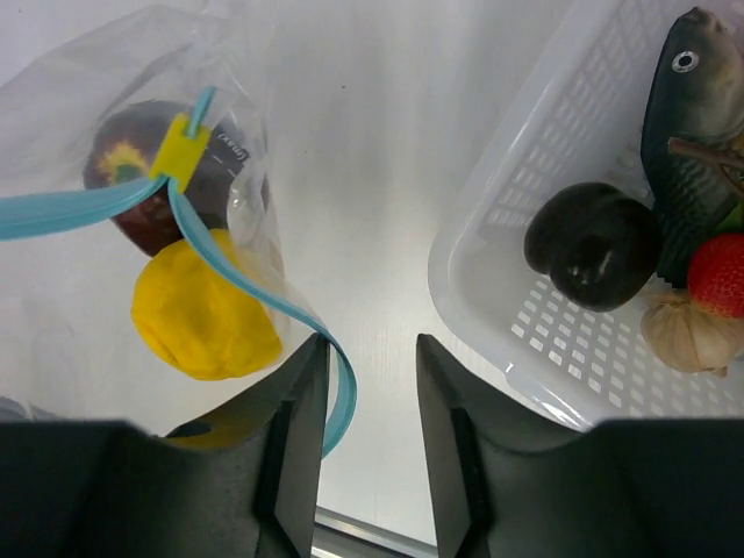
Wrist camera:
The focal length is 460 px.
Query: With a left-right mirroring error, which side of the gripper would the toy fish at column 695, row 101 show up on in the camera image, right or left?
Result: left
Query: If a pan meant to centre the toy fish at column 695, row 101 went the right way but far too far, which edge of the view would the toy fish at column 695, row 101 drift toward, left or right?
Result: left
